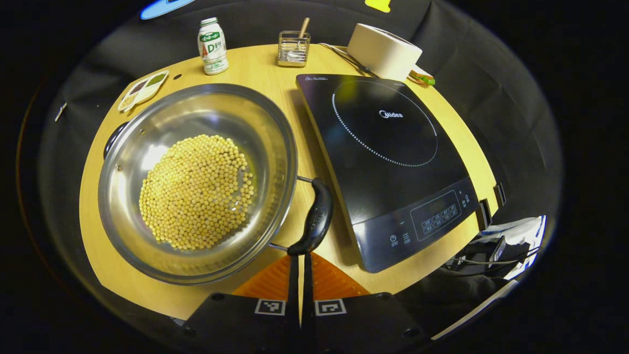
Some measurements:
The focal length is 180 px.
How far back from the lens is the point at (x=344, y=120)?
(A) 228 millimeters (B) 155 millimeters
(A)
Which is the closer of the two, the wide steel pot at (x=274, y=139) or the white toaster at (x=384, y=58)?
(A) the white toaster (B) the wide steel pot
(B)
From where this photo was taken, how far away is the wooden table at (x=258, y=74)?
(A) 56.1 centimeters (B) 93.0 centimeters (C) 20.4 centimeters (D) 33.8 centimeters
(D)
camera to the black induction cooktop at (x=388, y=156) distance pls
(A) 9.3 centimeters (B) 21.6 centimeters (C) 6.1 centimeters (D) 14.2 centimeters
(B)
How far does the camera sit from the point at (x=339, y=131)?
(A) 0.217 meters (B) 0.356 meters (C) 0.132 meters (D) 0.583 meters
(A)
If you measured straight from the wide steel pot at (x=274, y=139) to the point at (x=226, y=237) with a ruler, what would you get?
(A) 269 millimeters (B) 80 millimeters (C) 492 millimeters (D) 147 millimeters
(D)
